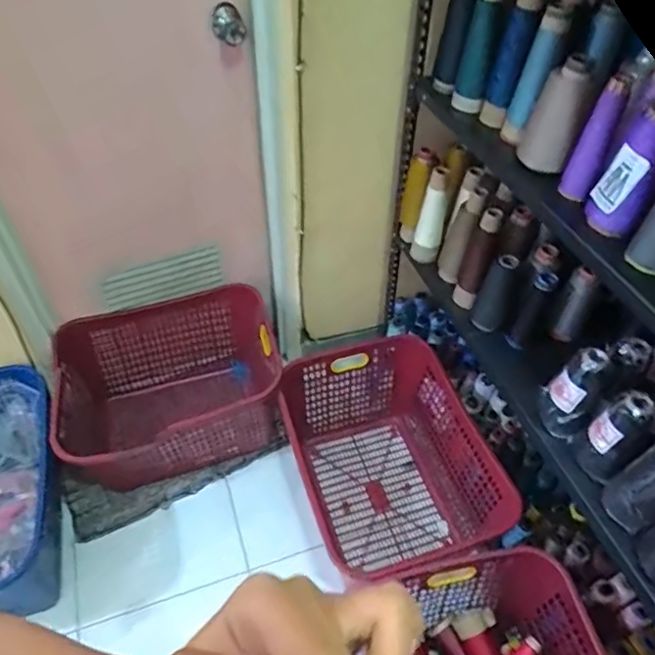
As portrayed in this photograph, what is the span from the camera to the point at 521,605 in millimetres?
1114

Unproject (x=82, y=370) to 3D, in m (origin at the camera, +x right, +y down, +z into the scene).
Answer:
(-0.655, 0.114, 1.484)

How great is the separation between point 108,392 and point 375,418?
75.9cm

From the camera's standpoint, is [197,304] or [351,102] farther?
[197,304]

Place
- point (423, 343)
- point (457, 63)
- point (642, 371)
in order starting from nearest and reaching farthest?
1. point (642, 371)
2. point (457, 63)
3. point (423, 343)

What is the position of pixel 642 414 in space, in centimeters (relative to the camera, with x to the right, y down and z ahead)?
(47.0, 12.9, 82.7)

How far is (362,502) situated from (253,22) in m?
1.113

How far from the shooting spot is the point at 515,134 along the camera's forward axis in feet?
3.046

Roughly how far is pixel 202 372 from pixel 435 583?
88.3 cm

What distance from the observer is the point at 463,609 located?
3.741 ft

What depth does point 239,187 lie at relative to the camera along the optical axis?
47.15 inches

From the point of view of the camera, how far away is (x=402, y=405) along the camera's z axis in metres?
1.535

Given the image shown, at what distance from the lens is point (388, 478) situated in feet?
4.814

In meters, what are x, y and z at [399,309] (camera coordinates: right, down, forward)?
(0.208, -0.052, 1.595)

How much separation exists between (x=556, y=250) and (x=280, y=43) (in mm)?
666

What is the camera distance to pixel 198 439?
1.296m

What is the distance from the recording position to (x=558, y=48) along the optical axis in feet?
2.745

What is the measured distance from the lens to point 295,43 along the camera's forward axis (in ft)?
3.477

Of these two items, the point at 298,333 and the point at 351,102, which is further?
the point at 298,333

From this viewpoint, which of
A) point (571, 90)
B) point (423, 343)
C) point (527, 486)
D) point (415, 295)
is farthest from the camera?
point (415, 295)

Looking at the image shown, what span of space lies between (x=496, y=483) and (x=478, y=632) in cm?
30.4

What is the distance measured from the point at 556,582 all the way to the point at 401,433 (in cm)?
56.1

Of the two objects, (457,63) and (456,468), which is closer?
(457,63)
